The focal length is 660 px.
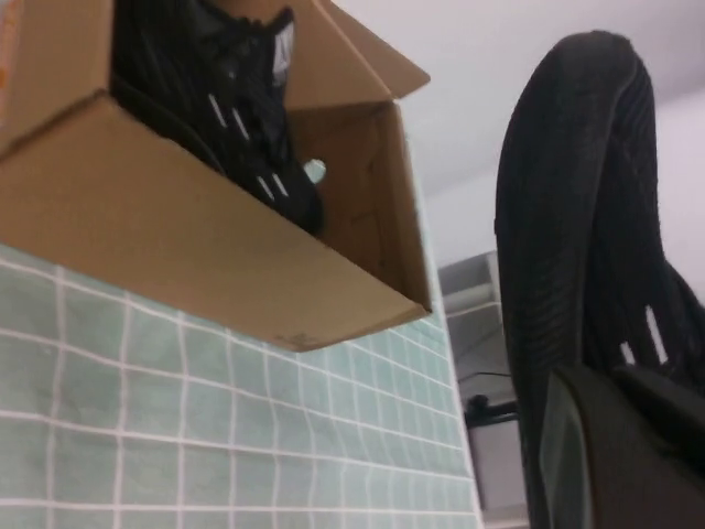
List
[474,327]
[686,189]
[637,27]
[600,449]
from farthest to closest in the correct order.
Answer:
[474,327] → [686,189] → [637,27] → [600,449]

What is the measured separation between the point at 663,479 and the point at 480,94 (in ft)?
2.85

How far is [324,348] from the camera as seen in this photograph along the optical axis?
1.859 ft

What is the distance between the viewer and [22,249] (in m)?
0.33

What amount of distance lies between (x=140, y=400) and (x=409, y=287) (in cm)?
20.9

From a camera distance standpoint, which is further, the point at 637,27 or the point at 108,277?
the point at 637,27

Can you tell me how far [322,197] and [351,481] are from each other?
23.4 centimetres

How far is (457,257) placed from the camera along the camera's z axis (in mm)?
1261

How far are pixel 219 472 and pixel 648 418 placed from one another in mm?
357

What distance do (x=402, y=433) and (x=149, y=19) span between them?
0.44m

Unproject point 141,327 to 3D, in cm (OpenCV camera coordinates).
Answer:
(-12.0, 3.1, 38.9)

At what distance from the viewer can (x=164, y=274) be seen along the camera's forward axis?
1.224ft

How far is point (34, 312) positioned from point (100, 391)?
0.05 metres

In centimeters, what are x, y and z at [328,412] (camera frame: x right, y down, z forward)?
(-1.6, 11.3, 54.1)

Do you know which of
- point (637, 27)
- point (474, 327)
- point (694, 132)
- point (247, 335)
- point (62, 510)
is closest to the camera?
point (62, 510)

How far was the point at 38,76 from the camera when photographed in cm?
25.9

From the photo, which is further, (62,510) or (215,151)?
(215,151)

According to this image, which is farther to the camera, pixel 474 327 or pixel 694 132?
pixel 474 327

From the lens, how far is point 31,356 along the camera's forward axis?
32.1 centimetres

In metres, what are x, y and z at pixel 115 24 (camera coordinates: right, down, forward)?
(-0.130, -0.139, 0.374)

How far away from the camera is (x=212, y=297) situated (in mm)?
409

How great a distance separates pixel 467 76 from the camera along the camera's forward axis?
2.828 feet

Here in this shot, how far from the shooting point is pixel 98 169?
0.28 metres
